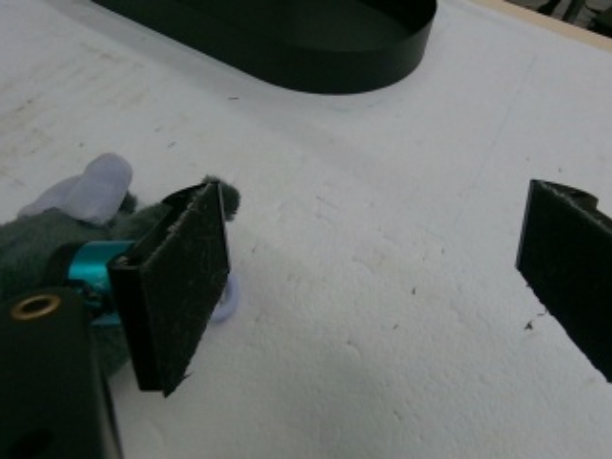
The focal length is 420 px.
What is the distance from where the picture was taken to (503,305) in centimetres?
17.3

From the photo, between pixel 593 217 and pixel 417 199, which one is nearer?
pixel 593 217

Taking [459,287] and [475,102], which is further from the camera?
[475,102]

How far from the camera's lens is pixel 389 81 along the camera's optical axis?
26.1 centimetres

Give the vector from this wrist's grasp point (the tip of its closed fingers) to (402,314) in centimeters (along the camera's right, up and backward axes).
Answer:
(2.2, -2.7, -5.8)

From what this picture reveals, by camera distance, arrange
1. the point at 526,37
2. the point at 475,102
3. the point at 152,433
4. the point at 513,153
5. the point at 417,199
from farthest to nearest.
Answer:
the point at 526,37, the point at 475,102, the point at 513,153, the point at 417,199, the point at 152,433

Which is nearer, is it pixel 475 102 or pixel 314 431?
pixel 314 431

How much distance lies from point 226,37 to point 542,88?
0.21 meters

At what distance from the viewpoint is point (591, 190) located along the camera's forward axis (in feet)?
0.70

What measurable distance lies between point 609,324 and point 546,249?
0.02 meters

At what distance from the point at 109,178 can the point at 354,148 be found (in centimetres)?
13.2

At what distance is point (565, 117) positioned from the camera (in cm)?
25.3

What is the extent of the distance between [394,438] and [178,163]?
16.1 cm

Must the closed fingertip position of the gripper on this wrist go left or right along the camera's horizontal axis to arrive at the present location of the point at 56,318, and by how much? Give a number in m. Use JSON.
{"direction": "left", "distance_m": 0.057}

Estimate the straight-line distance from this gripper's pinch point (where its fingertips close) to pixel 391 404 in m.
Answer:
0.07

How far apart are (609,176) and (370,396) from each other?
189 mm

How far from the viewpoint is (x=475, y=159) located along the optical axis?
22.6 cm

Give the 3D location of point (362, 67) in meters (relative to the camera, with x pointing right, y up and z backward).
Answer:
(0.034, 0.096, -0.244)

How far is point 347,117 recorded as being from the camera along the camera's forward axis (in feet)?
0.80

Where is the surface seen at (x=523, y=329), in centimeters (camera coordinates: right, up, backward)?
(9.1, -4.2, -16.7)

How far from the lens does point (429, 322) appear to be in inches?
6.62

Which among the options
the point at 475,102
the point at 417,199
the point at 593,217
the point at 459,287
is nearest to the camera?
the point at 593,217

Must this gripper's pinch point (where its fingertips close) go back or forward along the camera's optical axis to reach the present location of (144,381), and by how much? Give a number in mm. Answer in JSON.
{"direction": "back", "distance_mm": 32}

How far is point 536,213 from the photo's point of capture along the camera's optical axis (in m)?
0.10

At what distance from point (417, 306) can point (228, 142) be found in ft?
0.43

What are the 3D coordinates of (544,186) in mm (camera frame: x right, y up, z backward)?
(57, 10, -95)

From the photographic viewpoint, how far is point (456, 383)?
0.15 m
